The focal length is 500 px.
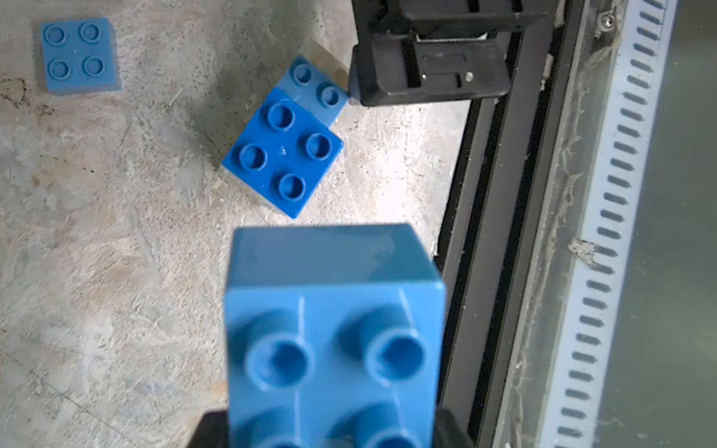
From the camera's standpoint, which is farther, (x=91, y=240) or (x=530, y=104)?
(x=530, y=104)

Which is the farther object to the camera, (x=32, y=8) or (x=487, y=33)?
(x=32, y=8)

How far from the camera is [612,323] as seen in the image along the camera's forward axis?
349mm

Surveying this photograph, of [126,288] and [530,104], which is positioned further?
[530,104]

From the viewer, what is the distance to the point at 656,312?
1.176 feet

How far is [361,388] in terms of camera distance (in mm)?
72

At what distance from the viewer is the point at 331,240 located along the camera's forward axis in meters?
0.08

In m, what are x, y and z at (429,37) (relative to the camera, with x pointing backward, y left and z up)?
(-0.180, -0.026, 0.065)

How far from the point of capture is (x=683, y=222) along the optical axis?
35.9 centimetres

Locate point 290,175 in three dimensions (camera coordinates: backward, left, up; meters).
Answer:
(-0.256, 0.036, 0.024)

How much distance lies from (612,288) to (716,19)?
19.6 cm

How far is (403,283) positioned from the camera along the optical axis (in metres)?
0.07

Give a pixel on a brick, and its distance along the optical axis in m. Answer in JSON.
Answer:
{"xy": [333, 306], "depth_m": 0.068}

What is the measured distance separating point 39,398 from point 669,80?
0.42 m

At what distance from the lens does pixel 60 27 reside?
22.3 centimetres

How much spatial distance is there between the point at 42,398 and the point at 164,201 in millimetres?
109

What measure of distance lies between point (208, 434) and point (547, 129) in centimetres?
30.2

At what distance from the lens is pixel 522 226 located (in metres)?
0.33
